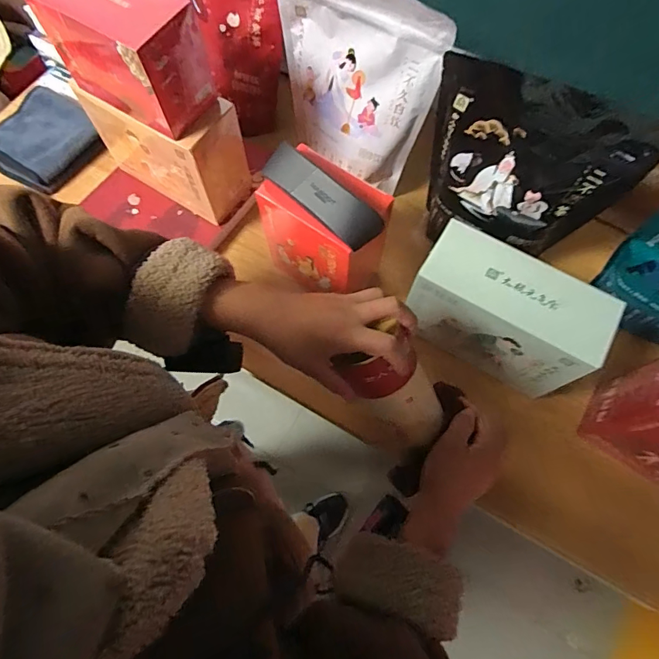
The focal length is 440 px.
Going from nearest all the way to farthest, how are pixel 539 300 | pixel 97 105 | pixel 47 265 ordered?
pixel 47 265 < pixel 539 300 < pixel 97 105

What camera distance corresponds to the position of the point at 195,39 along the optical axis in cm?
61.6

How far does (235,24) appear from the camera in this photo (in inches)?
23.42

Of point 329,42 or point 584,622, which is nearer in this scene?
point 329,42

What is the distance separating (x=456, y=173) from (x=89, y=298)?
430mm

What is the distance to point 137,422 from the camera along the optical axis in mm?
261

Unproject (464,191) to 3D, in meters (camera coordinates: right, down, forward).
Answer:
(0.170, -0.174, 0.547)

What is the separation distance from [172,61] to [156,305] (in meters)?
0.257

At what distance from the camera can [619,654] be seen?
1.185 m

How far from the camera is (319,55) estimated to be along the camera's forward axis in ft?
1.836

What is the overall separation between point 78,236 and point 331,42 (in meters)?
0.395

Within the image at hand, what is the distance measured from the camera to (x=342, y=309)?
384 millimetres

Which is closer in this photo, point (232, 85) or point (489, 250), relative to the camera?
point (489, 250)

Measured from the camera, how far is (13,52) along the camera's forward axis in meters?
1.122

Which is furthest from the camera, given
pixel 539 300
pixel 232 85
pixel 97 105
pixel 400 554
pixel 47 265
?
pixel 232 85

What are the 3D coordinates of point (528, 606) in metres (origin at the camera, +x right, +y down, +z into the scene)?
(0.639, 0.887, 1.398)

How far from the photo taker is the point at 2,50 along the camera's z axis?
1.109m

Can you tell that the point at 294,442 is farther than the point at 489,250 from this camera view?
Yes

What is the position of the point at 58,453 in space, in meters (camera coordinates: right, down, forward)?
(-0.132, 0.060, 0.211)

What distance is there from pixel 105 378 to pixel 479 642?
1633 millimetres

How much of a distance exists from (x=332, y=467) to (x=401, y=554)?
992mm

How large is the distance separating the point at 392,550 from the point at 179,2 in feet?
1.792

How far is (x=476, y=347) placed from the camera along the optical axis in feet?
1.773
